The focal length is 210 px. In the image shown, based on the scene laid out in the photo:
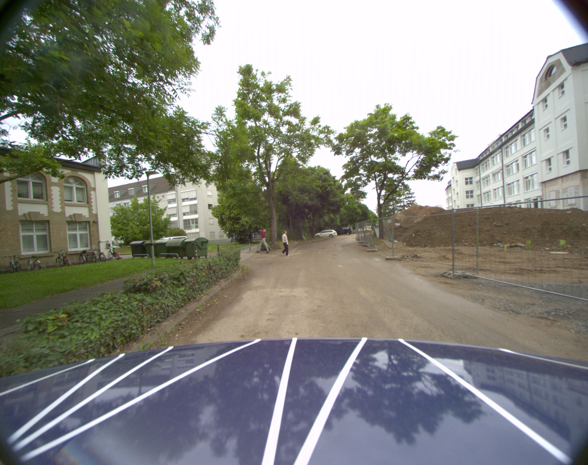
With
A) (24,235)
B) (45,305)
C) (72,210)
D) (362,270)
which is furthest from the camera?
(72,210)

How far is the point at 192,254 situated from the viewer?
12.9 meters

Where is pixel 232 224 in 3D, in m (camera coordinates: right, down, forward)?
(-9.34, -1.49, 30.98)

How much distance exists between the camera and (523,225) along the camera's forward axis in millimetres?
11739

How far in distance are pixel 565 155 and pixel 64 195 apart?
1950 inches

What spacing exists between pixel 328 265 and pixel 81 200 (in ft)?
66.4

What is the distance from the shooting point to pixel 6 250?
1280 centimetres

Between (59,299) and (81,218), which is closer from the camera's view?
(59,299)

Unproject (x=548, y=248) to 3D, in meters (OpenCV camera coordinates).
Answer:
(12.61, 0.65, 10.28)

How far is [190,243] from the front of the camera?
1282cm

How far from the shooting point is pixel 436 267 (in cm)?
817

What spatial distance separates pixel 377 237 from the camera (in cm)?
1891

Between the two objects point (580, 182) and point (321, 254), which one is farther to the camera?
point (580, 182)

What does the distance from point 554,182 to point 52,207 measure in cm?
5080

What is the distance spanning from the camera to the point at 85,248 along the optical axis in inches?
655

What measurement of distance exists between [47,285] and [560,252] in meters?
20.5

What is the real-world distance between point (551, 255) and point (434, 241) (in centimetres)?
540

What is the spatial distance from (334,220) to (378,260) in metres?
39.0

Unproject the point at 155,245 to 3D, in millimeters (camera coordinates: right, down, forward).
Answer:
(-9753, 752, 14472)

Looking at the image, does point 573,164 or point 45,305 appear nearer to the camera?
point 45,305

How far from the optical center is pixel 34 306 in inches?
197

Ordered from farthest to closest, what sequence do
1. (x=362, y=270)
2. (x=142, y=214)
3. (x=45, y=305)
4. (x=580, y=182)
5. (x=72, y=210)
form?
(x=142, y=214) > (x=580, y=182) > (x=72, y=210) > (x=362, y=270) > (x=45, y=305)

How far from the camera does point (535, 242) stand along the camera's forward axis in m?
10.8
